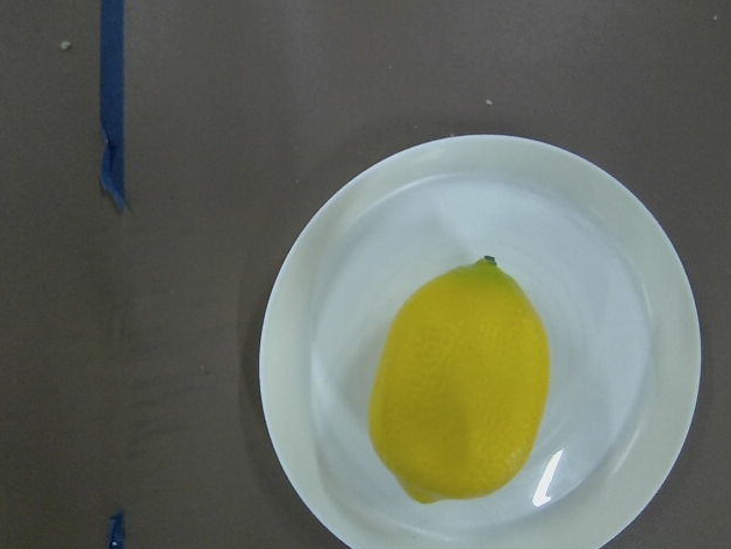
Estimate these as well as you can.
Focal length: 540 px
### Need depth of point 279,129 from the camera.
The depth is 23.4 centimeters.

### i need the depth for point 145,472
23.4 centimeters.

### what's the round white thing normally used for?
it's normally used for holding or serving food.

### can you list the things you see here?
a lemon, a white plate, blue tape

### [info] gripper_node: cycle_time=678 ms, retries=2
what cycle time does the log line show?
the log line shows a cycle time of 678 ms.

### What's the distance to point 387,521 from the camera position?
Somewhere near 23.2 centimeters.

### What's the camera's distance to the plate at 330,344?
23.2 centimeters, roughly.

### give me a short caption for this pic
yellow lemon on a white plate

